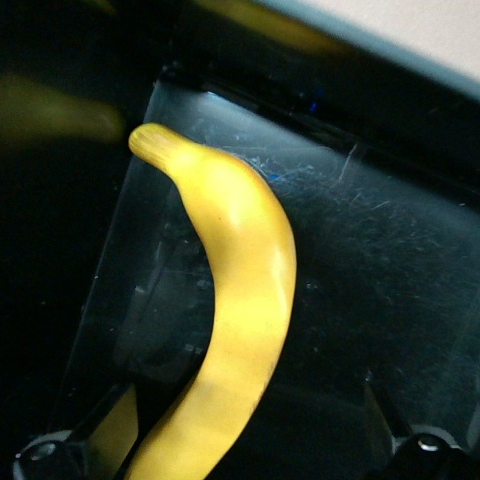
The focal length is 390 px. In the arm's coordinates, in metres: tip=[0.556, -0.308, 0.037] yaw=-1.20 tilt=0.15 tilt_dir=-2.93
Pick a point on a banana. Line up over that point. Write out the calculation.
Banana: pixel (245, 279)
Where the gripper would land: (253, 385)
Gap right in the image ≈ -0.002 m
Gap up in the image ≈ 0.047 m
Image right, in the arm's axes = (cos(yaw), sin(yaw)) = (cos(-1.20), sin(-1.20)) = (0.362, -0.932)
Image up, in the arm's axes = (-sin(yaw), cos(yaw)) = (0.932, 0.362)
Move = gap right × image right + gap up × image up = -0.002 × (0.362, -0.932) + 0.047 × (0.932, 0.362) = (0.043, 0.019) m
Goal = tip + move = (0.556, -0.308) + (0.043, 0.019) = (0.599, -0.289) m
Length of the move = √(0.043² + 0.019²) = 0.047 m
Lined up before the move (within 0.02 m)? 0.047 ≥ 0.02, so no
